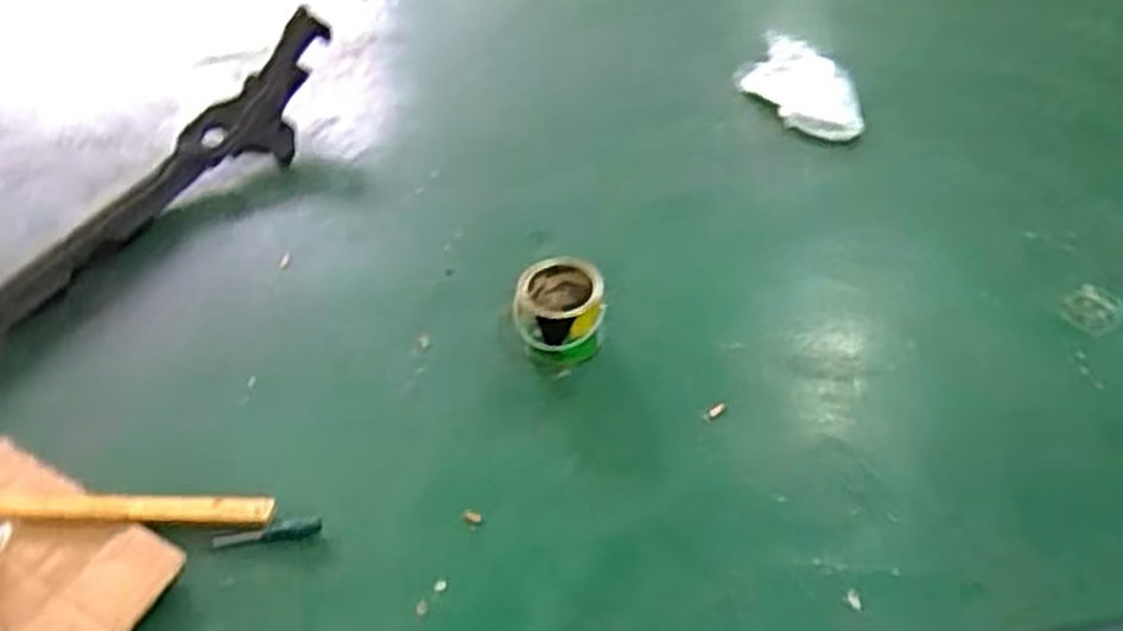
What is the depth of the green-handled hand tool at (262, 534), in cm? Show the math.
Edges: (212, 538), (322, 526)
Actual span across the view ≈ 19.1 cm
Apparent span = √((322 − 212)² + (538 − 526)²) = 111 px
Focal length ≈ 940 px
Distance from the camera = focal length × actual span / apparent span = 940 × 19.1 / 111 = 161.7 cm
